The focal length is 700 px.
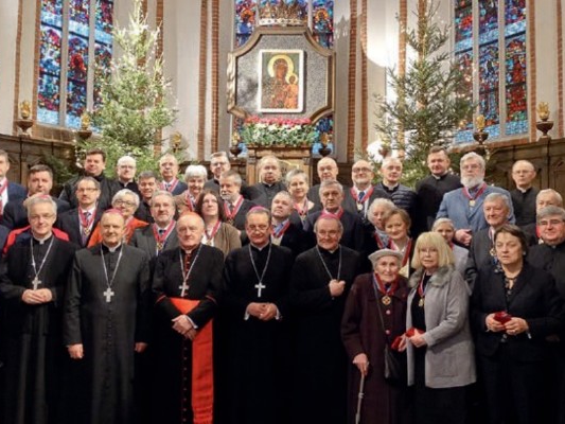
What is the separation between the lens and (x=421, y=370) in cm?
426

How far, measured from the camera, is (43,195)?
5.03m

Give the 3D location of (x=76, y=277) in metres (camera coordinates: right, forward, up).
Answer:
(-1.39, 4.70, -0.44)

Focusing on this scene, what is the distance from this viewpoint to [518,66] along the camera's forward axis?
13.2 metres

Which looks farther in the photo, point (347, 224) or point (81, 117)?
point (81, 117)

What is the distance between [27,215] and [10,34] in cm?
762

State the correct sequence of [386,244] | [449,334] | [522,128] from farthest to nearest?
[522,128] > [386,244] > [449,334]

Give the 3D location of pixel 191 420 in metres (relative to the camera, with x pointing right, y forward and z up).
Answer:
(-0.62, 4.75, -1.42)

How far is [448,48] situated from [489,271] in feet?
35.2

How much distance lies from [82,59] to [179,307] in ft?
34.1

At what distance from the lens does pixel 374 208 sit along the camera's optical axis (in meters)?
5.22

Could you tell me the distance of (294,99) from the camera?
1372 cm

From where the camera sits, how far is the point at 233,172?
6.12 m

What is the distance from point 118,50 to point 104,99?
3.58 meters

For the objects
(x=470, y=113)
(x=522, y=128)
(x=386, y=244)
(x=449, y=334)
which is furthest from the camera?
(x=522, y=128)

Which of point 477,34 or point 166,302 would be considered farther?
point 477,34

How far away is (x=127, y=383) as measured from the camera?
15.3 feet

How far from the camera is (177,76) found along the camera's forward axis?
14922 millimetres

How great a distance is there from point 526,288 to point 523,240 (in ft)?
0.96

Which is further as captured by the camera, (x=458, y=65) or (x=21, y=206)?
(x=458, y=65)

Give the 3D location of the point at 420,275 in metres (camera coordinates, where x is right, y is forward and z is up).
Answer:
(0.86, 4.39, -0.39)

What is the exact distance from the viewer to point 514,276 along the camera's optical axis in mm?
4254

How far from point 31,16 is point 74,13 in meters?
1.20
